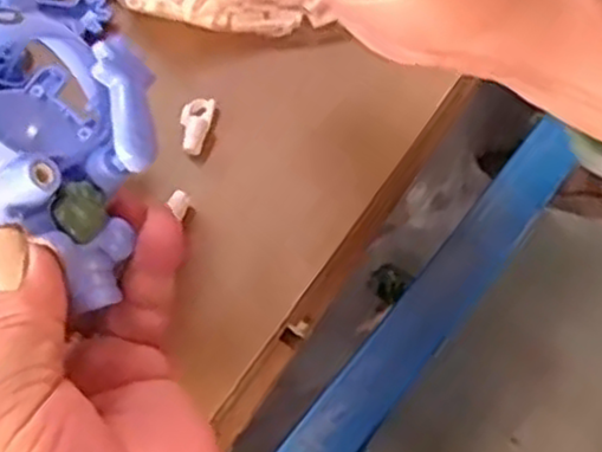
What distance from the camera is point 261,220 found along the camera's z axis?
1.019 feet

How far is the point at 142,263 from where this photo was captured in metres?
0.24

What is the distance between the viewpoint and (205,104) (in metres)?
0.32

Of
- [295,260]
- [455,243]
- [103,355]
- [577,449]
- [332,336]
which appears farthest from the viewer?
[577,449]

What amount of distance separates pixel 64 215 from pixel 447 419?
56.4cm

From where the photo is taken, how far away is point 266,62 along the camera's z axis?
0.33 metres

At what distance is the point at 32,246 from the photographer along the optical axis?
0.701 ft

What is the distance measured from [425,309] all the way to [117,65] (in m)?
0.16

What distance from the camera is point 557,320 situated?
0.76 metres

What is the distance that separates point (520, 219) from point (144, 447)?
0.19m

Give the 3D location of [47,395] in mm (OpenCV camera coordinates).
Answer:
(-61, 41, 197)

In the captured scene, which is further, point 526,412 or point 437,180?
point 526,412

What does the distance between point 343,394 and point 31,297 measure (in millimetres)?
133

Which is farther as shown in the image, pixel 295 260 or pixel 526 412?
pixel 526 412

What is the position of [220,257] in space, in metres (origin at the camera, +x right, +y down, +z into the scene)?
(-0.029, 0.011, 0.303)

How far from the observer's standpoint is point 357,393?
1.003 feet

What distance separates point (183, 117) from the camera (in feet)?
1.04

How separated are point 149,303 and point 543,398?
56.5 cm

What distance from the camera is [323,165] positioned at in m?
0.32

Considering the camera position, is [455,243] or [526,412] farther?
[526,412]

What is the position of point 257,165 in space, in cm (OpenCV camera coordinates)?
(-1.7, -2.3, 32.0)

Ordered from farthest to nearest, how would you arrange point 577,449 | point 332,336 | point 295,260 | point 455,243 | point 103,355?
point 577,449, point 332,336, point 455,243, point 295,260, point 103,355

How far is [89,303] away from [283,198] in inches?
4.04
